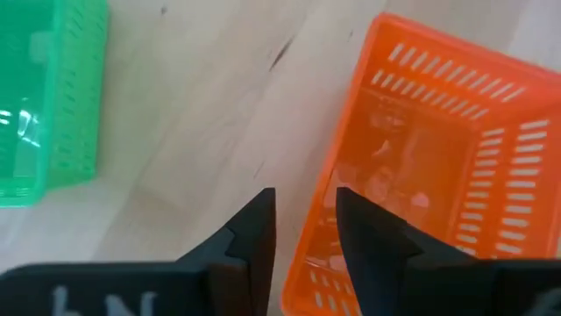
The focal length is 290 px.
<question>Tell me if the spot at pixel [553, 108] is beyond 14 in from the camera. Answer yes or no.</question>
<answer>No</answer>
<question>i need the depth for the spot at pixel [133, 104]</question>
<answer>7.3 in</answer>
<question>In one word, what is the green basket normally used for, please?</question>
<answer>Storage</answer>
<question>What's the distance to the orange basket near [421, 167] from the camera position?</question>
<answer>7.5 in</answer>
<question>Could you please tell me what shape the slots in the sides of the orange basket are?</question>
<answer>The slots are narrow and elongated.</answer>
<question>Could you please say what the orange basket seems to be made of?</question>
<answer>It seems to be made of plastic.</answer>
<question>What's the depth to the spot at pixel [452, 170]?</question>
<answer>7.5 in</answer>
